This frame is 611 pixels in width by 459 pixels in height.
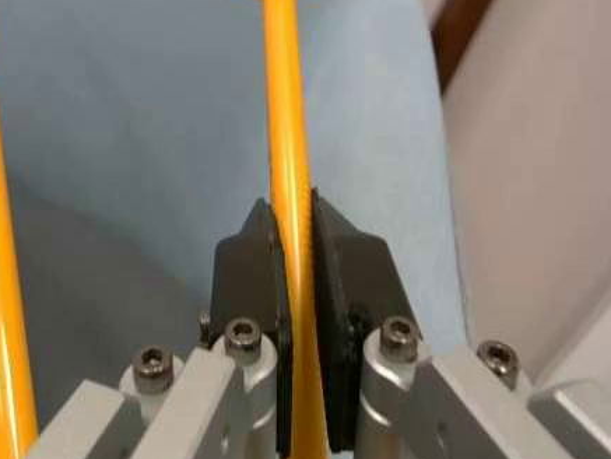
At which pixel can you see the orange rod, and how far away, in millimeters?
(288, 135), 136 millimeters

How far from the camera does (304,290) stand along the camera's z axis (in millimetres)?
119

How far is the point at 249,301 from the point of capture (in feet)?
0.325

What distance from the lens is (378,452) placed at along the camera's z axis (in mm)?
93

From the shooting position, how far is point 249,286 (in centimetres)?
10.3

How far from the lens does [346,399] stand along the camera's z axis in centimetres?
9.7
